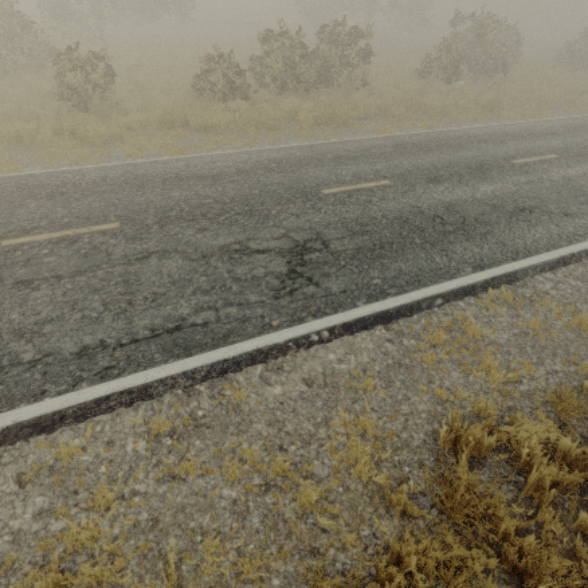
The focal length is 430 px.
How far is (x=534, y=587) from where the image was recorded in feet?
11.6

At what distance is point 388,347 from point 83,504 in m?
3.71

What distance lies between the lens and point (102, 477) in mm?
4161

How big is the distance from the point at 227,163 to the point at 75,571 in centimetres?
877

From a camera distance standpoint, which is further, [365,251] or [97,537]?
[365,251]

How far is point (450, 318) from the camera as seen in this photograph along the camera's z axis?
616 centimetres

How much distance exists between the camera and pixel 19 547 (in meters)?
3.68

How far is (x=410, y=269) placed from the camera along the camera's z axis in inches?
271

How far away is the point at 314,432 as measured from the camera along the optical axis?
461cm

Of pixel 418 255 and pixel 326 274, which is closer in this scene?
pixel 326 274

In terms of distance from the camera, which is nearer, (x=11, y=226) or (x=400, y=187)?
(x=11, y=226)

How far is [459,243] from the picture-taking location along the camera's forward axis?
24.9 feet

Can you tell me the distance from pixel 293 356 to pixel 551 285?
4.57 m

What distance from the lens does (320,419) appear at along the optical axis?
15.6 ft

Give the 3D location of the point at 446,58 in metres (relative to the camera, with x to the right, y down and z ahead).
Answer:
(7.96, -12.31, 21.40)

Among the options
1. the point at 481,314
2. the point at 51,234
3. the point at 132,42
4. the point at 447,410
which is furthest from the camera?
the point at 132,42

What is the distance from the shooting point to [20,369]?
16.1 ft

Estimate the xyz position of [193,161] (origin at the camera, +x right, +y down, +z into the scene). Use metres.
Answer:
(-2.47, -3.31, 10.51)

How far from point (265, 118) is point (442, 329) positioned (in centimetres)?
1111

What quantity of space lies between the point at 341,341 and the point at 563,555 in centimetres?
299

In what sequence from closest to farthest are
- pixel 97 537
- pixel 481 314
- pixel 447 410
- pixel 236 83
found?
1. pixel 97 537
2. pixel 447 410
3. pixel 481 314
4. pixel 236 83

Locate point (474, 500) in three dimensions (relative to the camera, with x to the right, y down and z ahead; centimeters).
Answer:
(155, 175, 378)

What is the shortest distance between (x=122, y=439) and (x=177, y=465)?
656 mm
